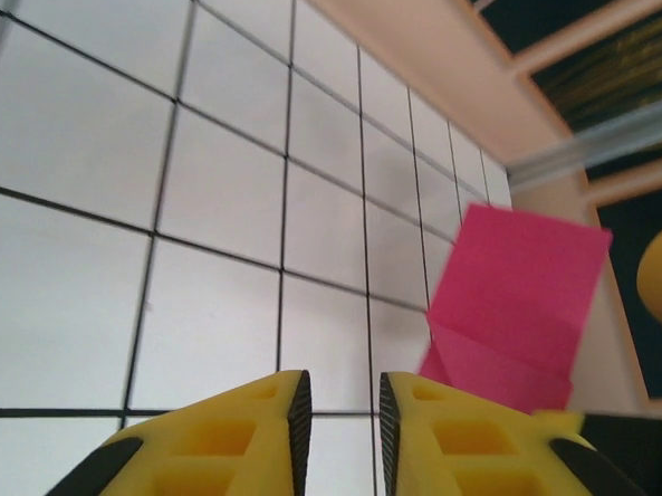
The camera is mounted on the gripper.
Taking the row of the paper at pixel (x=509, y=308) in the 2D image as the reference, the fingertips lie below it.
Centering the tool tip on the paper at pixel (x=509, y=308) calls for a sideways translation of 4 inches right.
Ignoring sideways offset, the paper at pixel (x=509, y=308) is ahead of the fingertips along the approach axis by 7 inches.
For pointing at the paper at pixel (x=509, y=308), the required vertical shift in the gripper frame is down.
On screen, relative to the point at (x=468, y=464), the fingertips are higher.
